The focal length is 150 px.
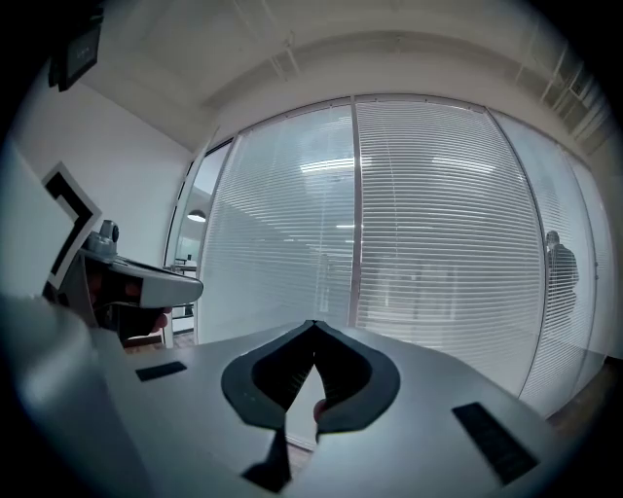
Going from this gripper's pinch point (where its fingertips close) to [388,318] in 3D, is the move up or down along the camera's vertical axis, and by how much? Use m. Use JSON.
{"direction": "down", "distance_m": 0.215}

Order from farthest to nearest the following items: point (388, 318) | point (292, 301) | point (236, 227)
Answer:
1. point (236, 227)
2. point (292, 301)
3. point (388, 318)

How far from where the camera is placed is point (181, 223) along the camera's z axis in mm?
867

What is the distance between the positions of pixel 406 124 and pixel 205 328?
179.7cm

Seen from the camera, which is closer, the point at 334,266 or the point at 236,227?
the point at 334,266

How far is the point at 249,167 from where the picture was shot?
92.5cm

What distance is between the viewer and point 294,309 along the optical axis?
0.627 metres

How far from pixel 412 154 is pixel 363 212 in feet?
1.338

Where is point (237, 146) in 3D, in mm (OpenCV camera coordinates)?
(-666, -893, 1065)

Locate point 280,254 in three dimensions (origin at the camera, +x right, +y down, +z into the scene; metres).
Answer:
(-0.154, 0.035, 0.706)

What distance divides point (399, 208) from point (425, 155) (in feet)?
1.125

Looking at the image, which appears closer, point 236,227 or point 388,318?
point 388,318

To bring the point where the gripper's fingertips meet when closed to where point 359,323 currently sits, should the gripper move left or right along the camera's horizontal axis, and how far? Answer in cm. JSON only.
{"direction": "right", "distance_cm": 19.0}

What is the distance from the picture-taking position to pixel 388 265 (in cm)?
52.3

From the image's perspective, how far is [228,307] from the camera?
0.760m

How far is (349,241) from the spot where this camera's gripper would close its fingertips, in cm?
52.5

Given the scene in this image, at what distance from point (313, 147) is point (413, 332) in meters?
1.034

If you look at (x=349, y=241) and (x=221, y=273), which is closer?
(x=349, y=241)

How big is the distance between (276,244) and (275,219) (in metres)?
0.139

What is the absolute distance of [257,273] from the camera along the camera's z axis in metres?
0.730

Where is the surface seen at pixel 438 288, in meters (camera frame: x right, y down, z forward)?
(0.469, 0.154, 0.436)

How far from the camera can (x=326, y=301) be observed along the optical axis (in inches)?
23.11

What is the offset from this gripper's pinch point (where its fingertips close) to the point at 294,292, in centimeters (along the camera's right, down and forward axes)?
(-7.4, 15.1, 53.7)

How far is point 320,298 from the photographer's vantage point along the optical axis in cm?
59.8

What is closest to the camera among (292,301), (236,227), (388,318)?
(388,318)

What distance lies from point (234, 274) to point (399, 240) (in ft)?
2.807

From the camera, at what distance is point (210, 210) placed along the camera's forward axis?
38.34 inches
